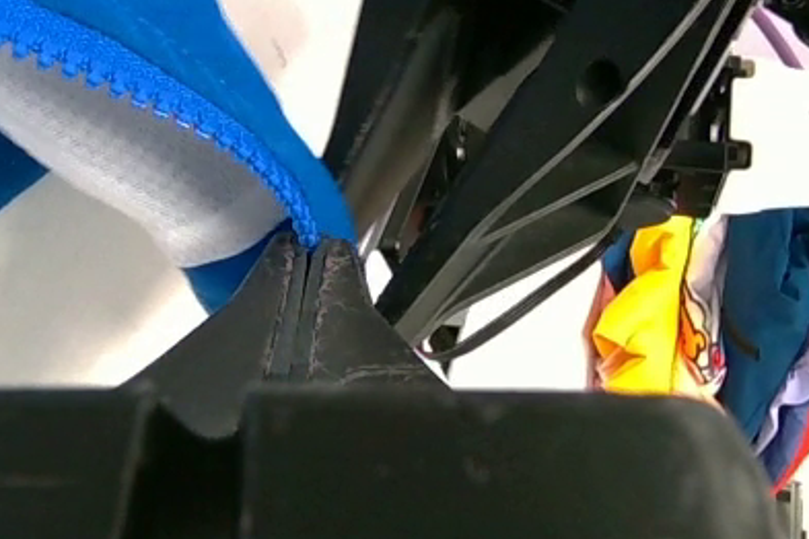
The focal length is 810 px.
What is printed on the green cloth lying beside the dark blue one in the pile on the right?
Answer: That cloth is yellow, not green.
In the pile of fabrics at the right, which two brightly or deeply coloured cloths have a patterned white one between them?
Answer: The patterned white cloth is between a yellow cloth and a dark blue cloth.
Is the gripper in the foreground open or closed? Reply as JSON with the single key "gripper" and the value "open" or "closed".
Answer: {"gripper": "closed"}
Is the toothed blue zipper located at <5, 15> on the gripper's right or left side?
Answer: left
